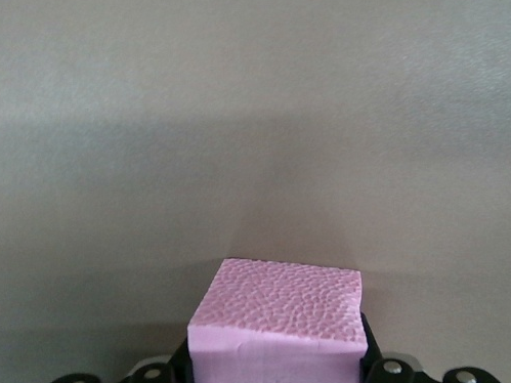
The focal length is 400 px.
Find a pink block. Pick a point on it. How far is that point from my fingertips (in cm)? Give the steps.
Where the fingertips would meet: at (282, 331), depth ≈ 16.4 cm
Pink block: at (278, 344), depth ≈ 12.2 cm
Forward = object depth − fingertip depth = 12.2 − 16.4 = -4.2 cm
Right of the fingertips ≈ 0.1 cm
Down from the fingertips ≈ -1.1 cm
Distance = √(forward² + right² + down²) = √((-4.2)² + 0.1² + (-1.1)²) = 4.3 cm
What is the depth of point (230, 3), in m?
0.157
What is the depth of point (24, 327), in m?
0.187
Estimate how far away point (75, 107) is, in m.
0.168
